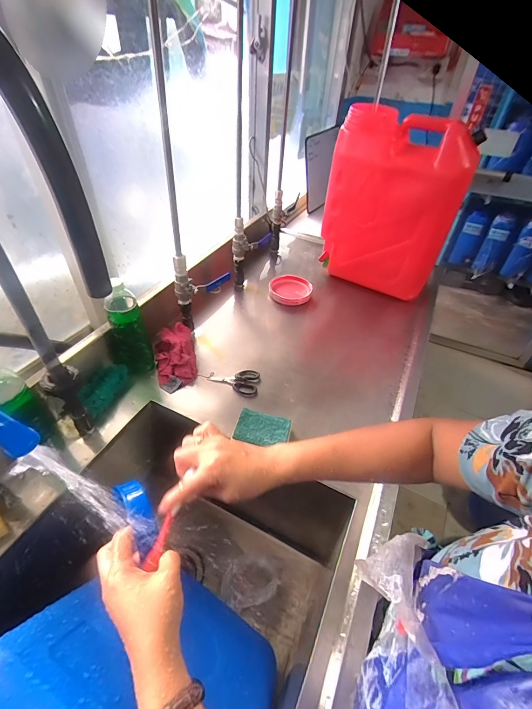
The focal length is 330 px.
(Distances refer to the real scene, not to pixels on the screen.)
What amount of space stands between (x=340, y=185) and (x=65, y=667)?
96.7 centimetres

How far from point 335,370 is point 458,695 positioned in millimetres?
593

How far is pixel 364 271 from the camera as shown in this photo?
962 millimetres

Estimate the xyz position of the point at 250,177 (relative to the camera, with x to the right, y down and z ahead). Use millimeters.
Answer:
(-51, -582, 1091)

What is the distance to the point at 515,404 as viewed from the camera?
1.83m

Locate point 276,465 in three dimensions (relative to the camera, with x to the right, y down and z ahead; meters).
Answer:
(0.013, 0.136, 0.407)

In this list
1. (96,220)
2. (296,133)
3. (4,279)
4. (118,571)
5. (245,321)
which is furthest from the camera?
(296,133)

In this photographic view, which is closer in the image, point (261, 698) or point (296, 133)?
point (261, 698)

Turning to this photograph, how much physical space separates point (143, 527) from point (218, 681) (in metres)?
0.26

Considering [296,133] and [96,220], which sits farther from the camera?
[296,133]

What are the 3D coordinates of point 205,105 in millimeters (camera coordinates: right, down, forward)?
(-184, -754, 1006)

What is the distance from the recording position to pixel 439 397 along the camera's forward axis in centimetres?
189.5

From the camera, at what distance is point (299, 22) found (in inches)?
46.49

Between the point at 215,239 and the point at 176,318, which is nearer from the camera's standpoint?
the point at 176,318

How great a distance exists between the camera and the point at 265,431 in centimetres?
59.3

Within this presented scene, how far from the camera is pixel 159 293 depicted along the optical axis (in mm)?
740

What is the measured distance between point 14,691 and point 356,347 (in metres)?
0.77

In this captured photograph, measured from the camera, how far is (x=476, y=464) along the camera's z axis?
32.6 centimetres

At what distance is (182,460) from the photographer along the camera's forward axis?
406 millimetres

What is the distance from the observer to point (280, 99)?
0.94 m

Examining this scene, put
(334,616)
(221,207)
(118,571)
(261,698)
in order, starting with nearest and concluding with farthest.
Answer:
(118,571) < (261,698) < (334,616) < (221,207)

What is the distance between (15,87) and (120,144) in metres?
0.56

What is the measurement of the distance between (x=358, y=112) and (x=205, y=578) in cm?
109.2
